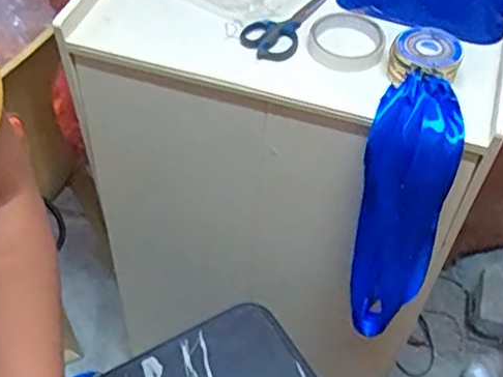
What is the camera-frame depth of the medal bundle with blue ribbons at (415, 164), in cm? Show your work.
Opposite edges: (444, 31), (366, 337)
Physical span across the view ≈ 37.9 cm
Apparent span = √((444 - 366)² + (337 - 31)²) = 316 px
Focal length ≈ 640 px
Distance from the camera = focal length × physical span / apparent span = 640 × 37.9 / 316 = 76.8 cm
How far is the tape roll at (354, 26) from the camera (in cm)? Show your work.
Opposite edges: (306, 43), (385, 43)
Physical span across the view ≈ 9.2 cm
Apparent span = 385 - 306 = 79 px
Distance from the camera = focal length × physical span / apparent span = 640 × 9.2 / 79 = 74.5 cm
